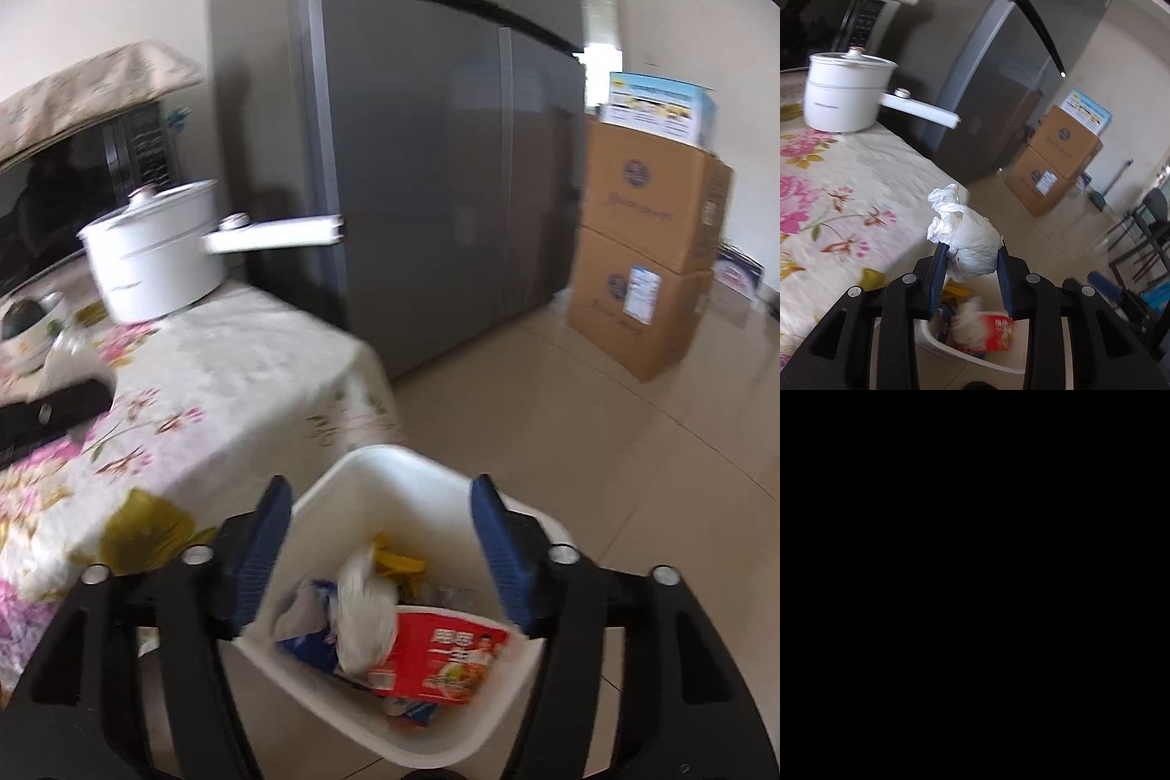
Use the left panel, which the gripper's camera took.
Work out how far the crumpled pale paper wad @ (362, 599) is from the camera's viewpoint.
0.30 m
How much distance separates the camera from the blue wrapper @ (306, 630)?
0.28 m
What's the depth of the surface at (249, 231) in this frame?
0.46 m
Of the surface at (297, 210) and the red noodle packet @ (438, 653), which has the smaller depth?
the red noodle packet @ (438, 653)
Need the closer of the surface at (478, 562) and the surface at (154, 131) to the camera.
the surface at (478, 562)
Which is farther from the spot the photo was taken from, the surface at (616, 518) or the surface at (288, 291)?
the surface at (288, 291)
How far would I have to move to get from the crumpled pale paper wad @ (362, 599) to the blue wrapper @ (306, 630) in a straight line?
0.06 m
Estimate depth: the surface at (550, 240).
0.89 m
